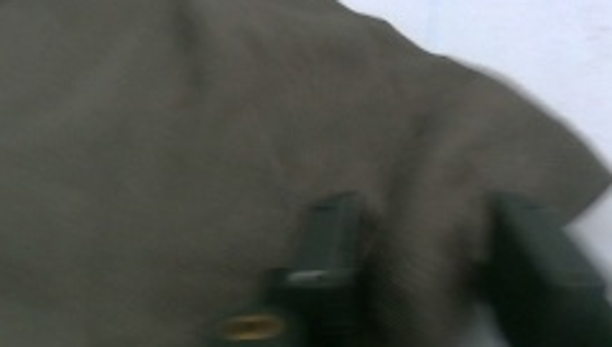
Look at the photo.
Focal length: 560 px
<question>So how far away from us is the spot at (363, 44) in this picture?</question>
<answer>Close to 5.2 inches.</answer>
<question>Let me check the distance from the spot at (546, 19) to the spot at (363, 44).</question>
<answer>Around 2.0 inches.</answer>
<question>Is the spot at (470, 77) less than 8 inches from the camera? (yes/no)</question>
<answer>yes</answer>
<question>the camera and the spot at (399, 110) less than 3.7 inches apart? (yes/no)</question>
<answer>no</answer>
